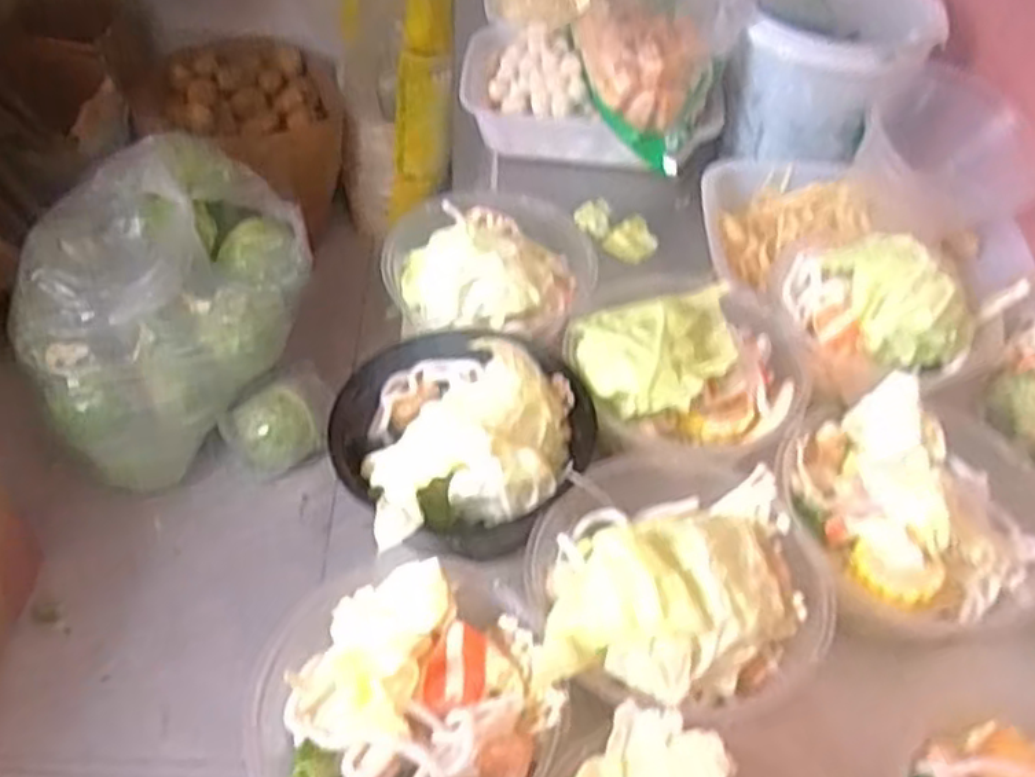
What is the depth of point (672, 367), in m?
0.603
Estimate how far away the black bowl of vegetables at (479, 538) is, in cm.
58.9
